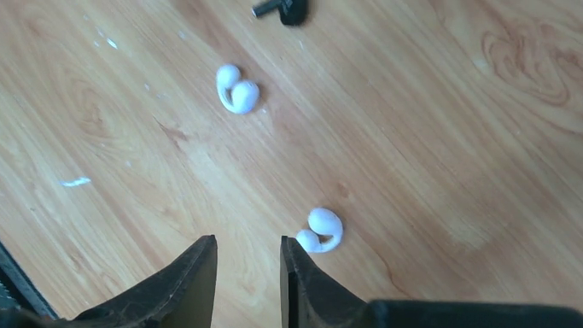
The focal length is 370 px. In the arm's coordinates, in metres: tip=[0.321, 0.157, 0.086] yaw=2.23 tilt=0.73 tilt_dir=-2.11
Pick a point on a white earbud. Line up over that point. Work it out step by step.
White earbud: pixel (238, 91)
Where the gripper would land: (289, 206)
Error right in the picture ≈ -0.025 m
Error up in the picture ≈ 0.065 m
Picture right, in the arm's axes = (cos(yaw), sin(yaw)) = (cos(2.23), sin(2.23)) = (-0.612, 0.790)
Picture up, in the arm's axes = (-sin(yaw), cos(yaw)) = (-0.790, -0.612)
Move = error right × picture right + error up × picture up = -0.025 × (-0.612, 0.790) + 0.065 × (-0.790, -0.612) = (-0.036, -0.060) m
Target = tip + move = (0.321, 0.157) + (-0.036, -0.060) = (0.285, 0.097) m
Distance to move = √((-0.036)² + (-0.060)²) = 0.070 m
Already lined up (within 0.02 m)? 0.070 ≥ 0.02, so no
